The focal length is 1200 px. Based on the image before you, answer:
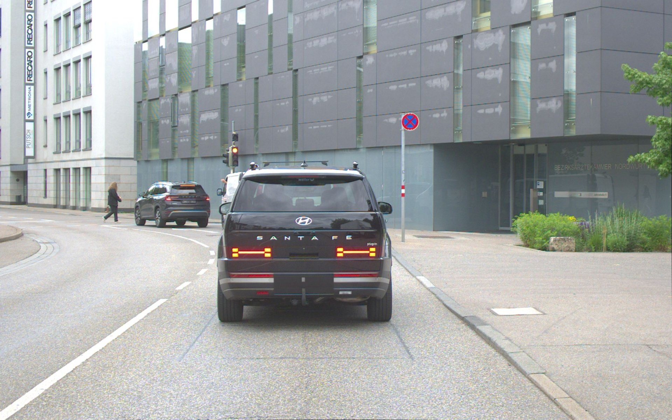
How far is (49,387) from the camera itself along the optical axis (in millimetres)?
9047

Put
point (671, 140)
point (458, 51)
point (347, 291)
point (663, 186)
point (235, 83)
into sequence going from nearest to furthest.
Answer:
point (347, 291) → point (671, 140) → point (663, 186) → point (458, 51) → point (235, 83)

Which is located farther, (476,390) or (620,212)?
(620,212)

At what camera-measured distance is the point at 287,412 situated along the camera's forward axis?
7965mm

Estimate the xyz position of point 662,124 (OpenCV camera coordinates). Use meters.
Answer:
(7.37, -1.81, 26.86)

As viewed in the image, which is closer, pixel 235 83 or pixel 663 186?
pixel 663 186

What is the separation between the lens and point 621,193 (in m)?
34.8

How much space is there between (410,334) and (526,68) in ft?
74.1

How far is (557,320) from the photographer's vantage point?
42.5 feet

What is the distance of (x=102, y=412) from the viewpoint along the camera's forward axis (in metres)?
8.06

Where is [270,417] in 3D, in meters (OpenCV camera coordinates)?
(-0.42, 1.39, 7.90)

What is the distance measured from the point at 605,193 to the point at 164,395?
93.4 ft

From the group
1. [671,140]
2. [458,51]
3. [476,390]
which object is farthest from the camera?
[458,51]

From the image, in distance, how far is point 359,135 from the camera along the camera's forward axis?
43.0 metres

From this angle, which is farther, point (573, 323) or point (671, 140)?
point (671, 140)

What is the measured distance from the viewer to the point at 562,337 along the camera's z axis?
1143cm

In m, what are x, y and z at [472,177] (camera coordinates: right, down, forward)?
(4.45, -0.88, 38.43)

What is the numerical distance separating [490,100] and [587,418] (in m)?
28.1

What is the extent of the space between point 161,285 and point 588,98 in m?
16.1

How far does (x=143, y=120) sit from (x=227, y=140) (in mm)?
19259

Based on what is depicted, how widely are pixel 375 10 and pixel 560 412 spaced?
34947 mm

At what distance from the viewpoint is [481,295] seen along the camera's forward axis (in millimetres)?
16235

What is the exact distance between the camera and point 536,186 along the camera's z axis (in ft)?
124
